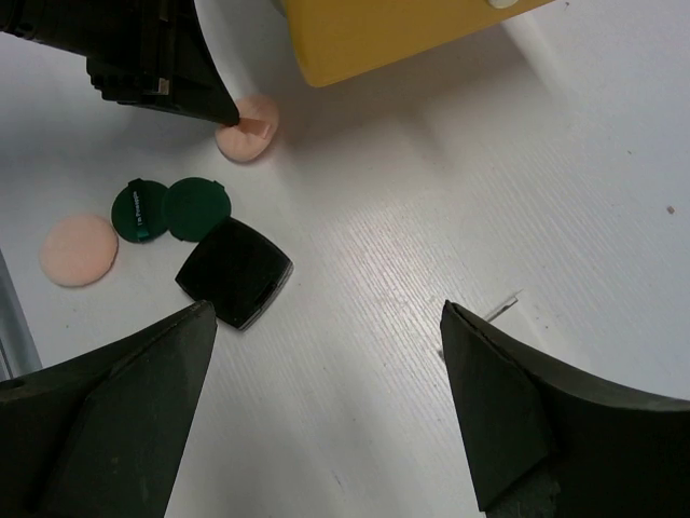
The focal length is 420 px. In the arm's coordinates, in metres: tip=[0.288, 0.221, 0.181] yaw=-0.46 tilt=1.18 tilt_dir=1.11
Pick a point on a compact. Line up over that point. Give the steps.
Compact: pixel (234, 272)
Spot straight below the gripper: (338, 354)
Gap right in the image: about -0.075 m
Gap up in the image: about 0.057 m
Image right, in the arm's axes = (cos(yaw), sin(yaw)) = (cos(-0.46), sin(-0.46)) = (0.896, -0.444)
Image up, in the arm's axes = (-sin(yaw), cos(yaw)) = (0.444, 0.896)
Move = gap right * image right + gap up * image up = -0.075 * (0.896, -0.444) + 0.057 * (0.444, 0.896) = (-0.042, 0.084) m
Goal = tip + move = (0.288, 0.221) + (-0.042, 0.084) = (0.246, 0.305) m
Length of the move = sqrt((-0.042)^2 + 0.084^2) = 0.094 m
Lined up already (within 0.02 m)? 0.094 >= 0.02, so no
